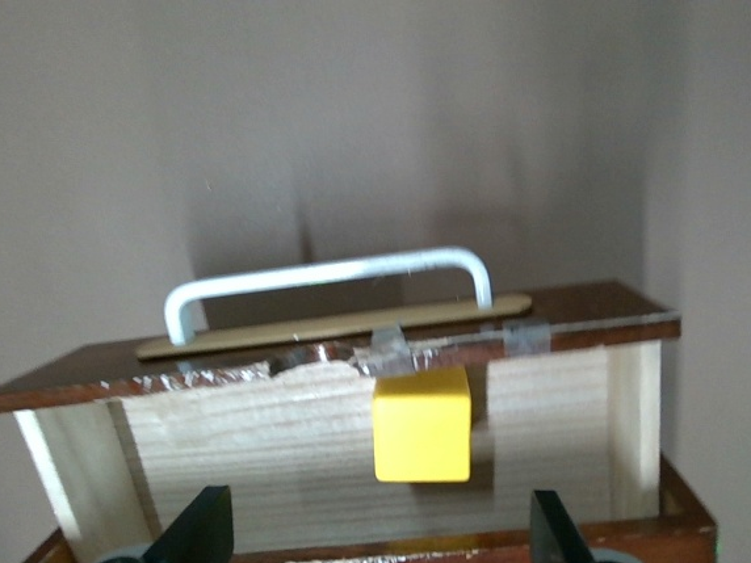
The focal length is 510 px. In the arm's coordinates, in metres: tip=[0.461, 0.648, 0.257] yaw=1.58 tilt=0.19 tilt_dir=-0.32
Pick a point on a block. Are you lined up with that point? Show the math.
Block: pixel (423, 423)
Where the gripper would land: (409, 369)
Gap right in the picture ≈ 0.008 m
Gap up in the picture ≈ -0.021 m
Picture right, in the arm's axes = (cos(yaw), sin(yaw)) = (cos(1.58), sin(1.58)) = (-0.009, 1.000)
Picture up, in the arm's axes = (-sin(yaw), cos(yaw)) = (-1.000, -0.009)
Move = gap right × picture right + gap up × picture up = 0.008 × (-0.009, 1.000) + (-0.021) × (-1.000, -0.009) = (0.021, 0.008) m
Goal = tip + move = (0.461, 0.648) + (0.021, 0.008) = (0.482, 0.656) m
Length of the move = √(0.021² + 0.008²) = 0.022 m
Lined up (within 0.02 m)? 0.022 ≥ 0.02, so no
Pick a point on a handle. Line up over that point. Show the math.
Handle: pixel (324, 274)
Where the gripper would land: (409, 369)
Gap right in the picture ≈ -0.041 m
Gap up in the picture ≈ 0.053 m
Picture right, in the arm's axes = (cos(yaw), sin(yaw)) = (cos(1.58), sin(1.58)) = (-0.009, 1.000)
Picture up, in the arm's axes = (-sin(yaw), cos(yaw)) = (-1.000, -0.009)
Move = gap right × picture right + gap up × picture up = -0.041 × (-0.009, 1.000) + 0.053 × (-1.000, -0.009) = (-0.053, -0.041) m
Goal = tip + move = (0.461, 0.648) + (-0.053, -0.041) = (0.408, 0.607) m
Length of the move = √((-0.053)² + (-0.041)²) = 0.067 m
Lined up before the move (within 0.02 m)? 0.067 ≥ 0.02, so no
